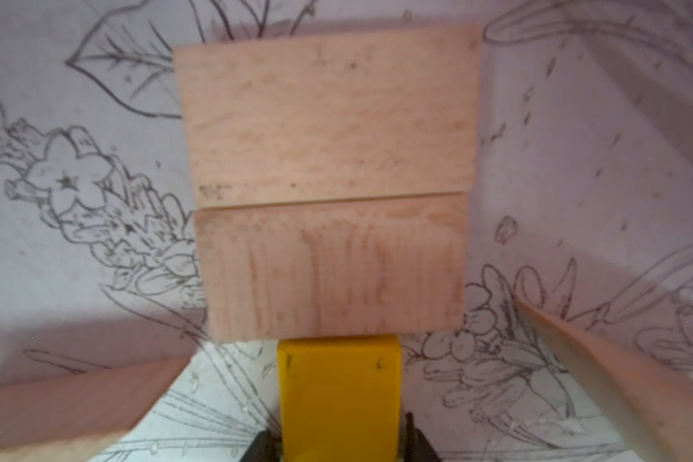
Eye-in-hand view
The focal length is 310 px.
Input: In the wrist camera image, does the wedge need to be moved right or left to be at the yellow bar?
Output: right
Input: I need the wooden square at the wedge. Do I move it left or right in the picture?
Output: left
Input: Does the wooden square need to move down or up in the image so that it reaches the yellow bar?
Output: down
